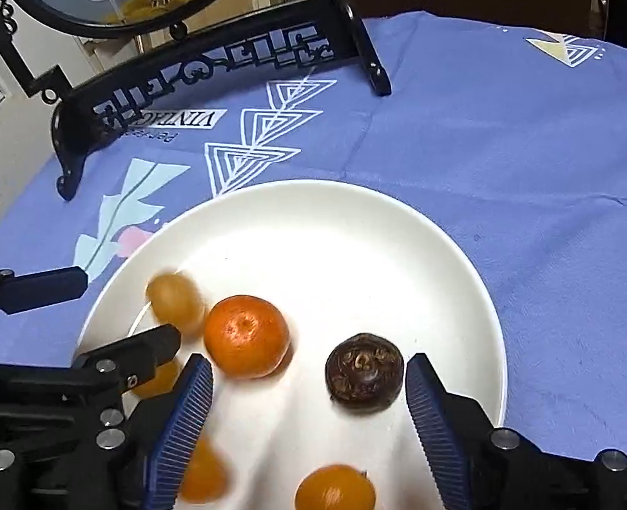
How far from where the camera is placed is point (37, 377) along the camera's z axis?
0.096 m

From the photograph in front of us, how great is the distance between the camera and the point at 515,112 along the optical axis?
31.3 centimetres

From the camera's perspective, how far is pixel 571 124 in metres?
0.286

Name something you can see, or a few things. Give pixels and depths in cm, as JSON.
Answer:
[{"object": "blue cloth", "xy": [598, 273], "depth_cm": 20.7}]

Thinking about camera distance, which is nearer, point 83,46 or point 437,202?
point 437,202

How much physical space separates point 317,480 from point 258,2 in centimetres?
120.1

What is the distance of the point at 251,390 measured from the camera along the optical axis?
0.217 meters

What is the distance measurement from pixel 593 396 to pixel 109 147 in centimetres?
53.5

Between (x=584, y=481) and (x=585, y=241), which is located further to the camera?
(x=585, y=241)

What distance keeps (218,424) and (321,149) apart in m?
0.236

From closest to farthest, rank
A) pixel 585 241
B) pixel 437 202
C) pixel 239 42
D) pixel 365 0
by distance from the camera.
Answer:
pixel 585 241 < pixel 437 202 < pixel 239 42 < pixel 365 0

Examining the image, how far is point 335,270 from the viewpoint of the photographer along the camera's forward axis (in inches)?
9.82

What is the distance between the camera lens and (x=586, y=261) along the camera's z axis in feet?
0.703

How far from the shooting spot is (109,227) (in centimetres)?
34.2

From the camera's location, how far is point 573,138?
27.7 centimetres

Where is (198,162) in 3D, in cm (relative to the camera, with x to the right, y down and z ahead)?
(-11.2, -9.0, 36.7)

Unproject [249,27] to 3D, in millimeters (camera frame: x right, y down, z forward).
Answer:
(-67, -240, 366)

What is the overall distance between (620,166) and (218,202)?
31.8cm
